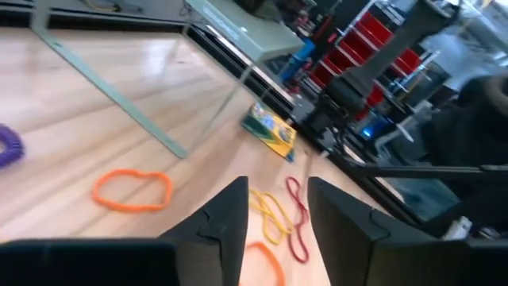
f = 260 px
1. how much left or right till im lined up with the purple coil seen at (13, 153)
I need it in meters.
left 0.186 m
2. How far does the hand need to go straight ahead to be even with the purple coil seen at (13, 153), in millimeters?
74 mm
